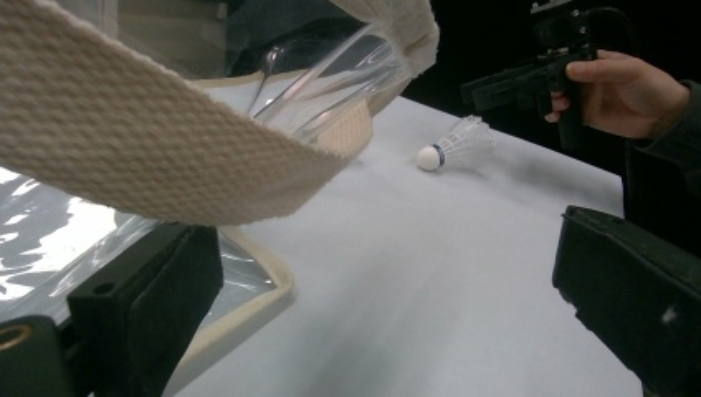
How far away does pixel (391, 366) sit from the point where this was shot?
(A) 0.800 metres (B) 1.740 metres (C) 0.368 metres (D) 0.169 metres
(D) 0.169 metres
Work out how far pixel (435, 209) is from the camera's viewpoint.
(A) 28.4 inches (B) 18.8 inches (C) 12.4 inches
(C) 12.4 inches
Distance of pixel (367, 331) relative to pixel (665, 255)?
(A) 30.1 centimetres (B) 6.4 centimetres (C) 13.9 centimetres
(C) 13.9 centimetres
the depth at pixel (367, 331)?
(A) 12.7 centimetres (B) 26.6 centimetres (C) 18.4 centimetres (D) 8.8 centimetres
(C) 18.4 centimetres
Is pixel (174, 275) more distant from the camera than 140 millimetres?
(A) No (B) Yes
(A) No
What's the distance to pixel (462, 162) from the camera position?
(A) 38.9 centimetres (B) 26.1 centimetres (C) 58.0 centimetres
(A) 38.9 centimetres
